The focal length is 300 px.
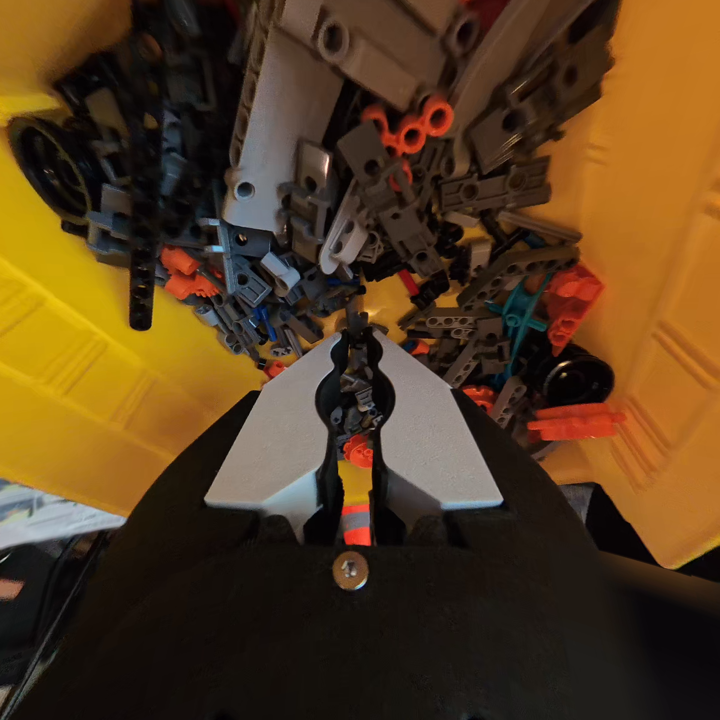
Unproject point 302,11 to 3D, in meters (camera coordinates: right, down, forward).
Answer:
(-0.012, -0.075, 0.065)

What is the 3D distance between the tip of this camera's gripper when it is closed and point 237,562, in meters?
0.114

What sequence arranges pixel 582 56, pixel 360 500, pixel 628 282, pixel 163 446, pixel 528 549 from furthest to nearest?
1. pixel 360 500
2. pixel 163 446
3. pixel 628 282
4. pixel 582 56
5. pixel 528 549

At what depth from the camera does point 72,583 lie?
1661 mm

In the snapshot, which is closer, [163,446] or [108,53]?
[108,53]

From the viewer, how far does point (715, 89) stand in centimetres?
6.6

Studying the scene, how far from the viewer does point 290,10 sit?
64 mm

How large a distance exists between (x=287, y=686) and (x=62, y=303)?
5.32 inches

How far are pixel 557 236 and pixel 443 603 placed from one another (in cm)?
14.0

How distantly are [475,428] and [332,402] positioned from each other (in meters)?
0.048

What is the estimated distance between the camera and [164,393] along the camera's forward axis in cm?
13.7

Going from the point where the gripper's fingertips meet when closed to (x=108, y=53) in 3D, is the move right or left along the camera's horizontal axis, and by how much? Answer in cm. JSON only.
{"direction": "left", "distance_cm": 7.5}

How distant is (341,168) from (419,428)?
8.6 centimetres

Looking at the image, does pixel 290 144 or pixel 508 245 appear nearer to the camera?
pixel 290 144

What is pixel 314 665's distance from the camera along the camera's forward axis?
1.60 inches

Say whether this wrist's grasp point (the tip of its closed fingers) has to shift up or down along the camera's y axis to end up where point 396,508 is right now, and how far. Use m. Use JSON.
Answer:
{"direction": "down", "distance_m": 0.050}

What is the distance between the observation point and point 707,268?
0.081m

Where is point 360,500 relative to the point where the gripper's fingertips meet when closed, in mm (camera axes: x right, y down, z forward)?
(1, 131, 97)

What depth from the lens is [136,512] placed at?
0.063 m

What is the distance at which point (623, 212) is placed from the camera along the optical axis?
10.2 centimetres

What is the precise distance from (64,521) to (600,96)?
125.1 centimetres

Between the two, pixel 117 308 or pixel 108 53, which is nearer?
pixel 108 53

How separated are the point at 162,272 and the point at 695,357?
0.200 metres

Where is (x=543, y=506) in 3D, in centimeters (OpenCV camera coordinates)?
(3.8, 3.1, 6.3)

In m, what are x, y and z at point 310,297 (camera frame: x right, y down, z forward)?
(-0.024, -0.030, 0.144)

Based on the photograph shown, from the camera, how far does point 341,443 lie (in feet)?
0.794

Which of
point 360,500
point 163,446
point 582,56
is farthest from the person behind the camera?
point 360,500
